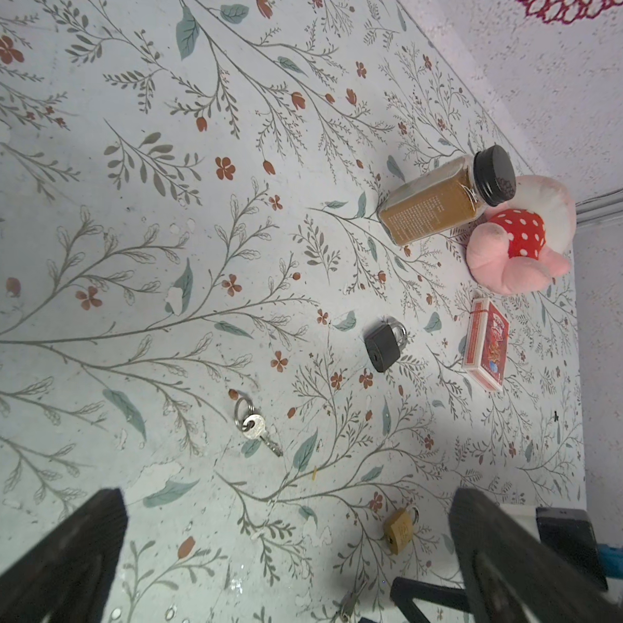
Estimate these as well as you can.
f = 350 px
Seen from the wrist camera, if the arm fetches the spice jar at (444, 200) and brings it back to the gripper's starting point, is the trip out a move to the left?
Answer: No
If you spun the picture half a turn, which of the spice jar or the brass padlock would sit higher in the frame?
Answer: The brass padlock
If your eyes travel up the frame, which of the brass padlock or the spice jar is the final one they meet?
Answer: The spice jar
